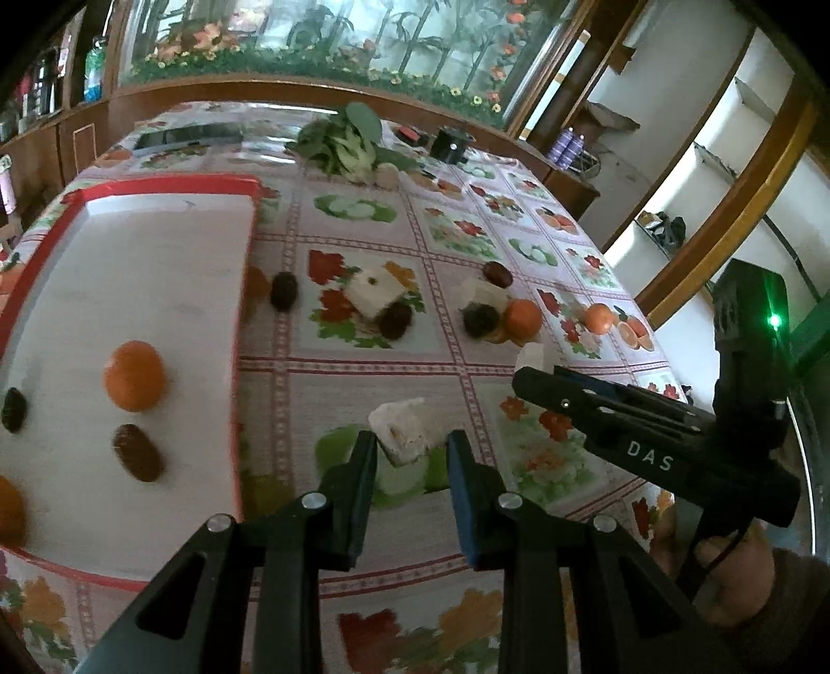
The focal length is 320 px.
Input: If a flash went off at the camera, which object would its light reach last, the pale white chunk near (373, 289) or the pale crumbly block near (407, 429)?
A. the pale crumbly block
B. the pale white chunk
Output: B.
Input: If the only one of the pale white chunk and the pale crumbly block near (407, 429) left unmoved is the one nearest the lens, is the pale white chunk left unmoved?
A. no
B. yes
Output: A.
